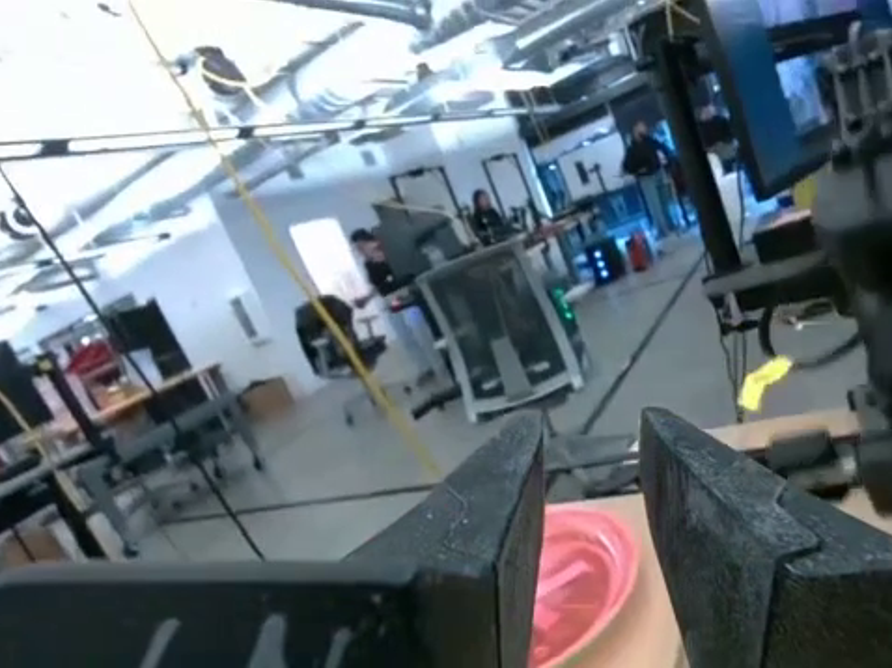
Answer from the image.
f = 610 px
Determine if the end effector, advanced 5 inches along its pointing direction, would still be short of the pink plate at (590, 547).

yes

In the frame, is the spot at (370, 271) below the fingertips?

No.

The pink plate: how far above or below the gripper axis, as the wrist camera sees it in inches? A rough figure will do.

I'd say 8 inches down.

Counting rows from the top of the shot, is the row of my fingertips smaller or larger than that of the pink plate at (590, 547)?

The row number is smaller for the fingertips.

